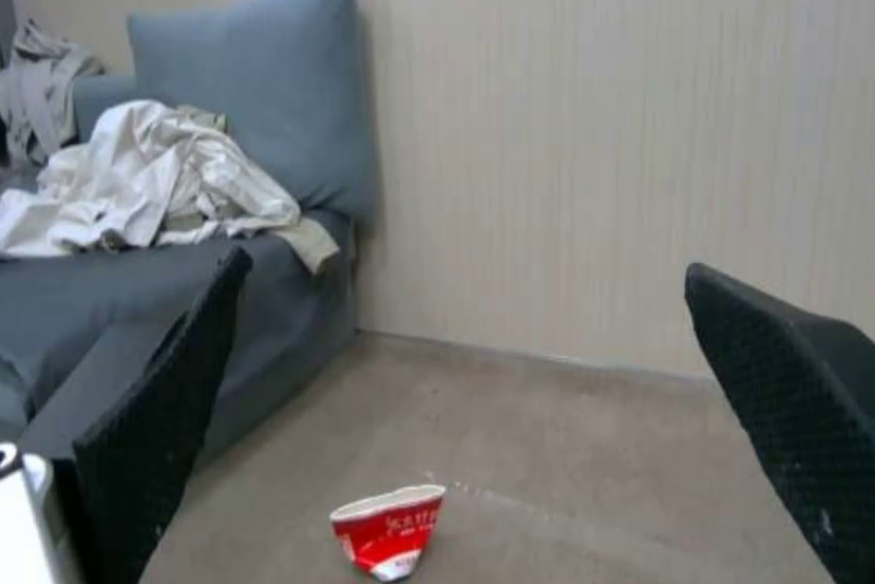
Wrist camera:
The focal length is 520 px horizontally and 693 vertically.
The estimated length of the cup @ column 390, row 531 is 130 mm.
